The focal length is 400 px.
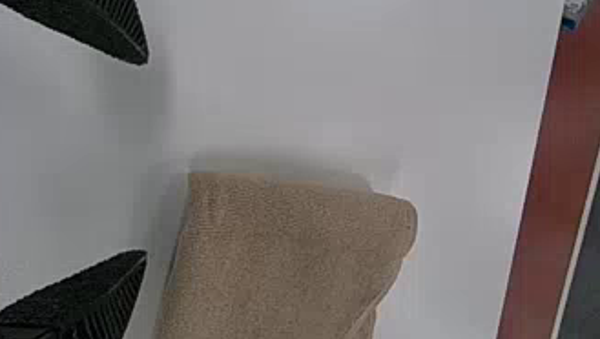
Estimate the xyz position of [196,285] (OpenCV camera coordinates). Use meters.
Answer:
(-0.065, 0.073, 0.250)

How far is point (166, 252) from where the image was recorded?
255mm

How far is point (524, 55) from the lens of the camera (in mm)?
396

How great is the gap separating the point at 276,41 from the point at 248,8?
0.027 m

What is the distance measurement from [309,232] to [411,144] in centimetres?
13.5

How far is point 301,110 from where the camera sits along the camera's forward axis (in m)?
0.277

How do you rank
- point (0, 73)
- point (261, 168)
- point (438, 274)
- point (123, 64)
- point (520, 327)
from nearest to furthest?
point (0, 73)
point (123, 64)
point (261, 168)
point (438, 274)
point (520, 327)

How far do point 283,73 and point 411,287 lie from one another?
0.874ft

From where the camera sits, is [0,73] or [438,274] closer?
[0,73]

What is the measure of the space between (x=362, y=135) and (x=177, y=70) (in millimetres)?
151

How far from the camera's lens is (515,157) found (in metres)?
0.442

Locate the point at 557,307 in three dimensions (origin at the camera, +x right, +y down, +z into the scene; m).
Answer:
(1.837, 0.984, 2.821)

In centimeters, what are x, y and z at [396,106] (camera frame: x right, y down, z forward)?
(8.0, -5.2, 32.3)

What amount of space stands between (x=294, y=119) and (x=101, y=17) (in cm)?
15.3

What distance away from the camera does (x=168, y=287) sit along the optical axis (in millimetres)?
254

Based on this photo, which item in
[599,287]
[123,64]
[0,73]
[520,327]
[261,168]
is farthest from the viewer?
[599,287]

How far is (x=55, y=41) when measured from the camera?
0.191m

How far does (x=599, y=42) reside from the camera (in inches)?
83.92

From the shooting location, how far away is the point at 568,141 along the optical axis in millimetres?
2250

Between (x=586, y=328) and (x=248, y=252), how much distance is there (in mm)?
4029

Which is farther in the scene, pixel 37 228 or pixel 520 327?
pixel 520 327

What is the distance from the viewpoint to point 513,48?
384 millimetres

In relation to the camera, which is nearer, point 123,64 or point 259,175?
point 123,64
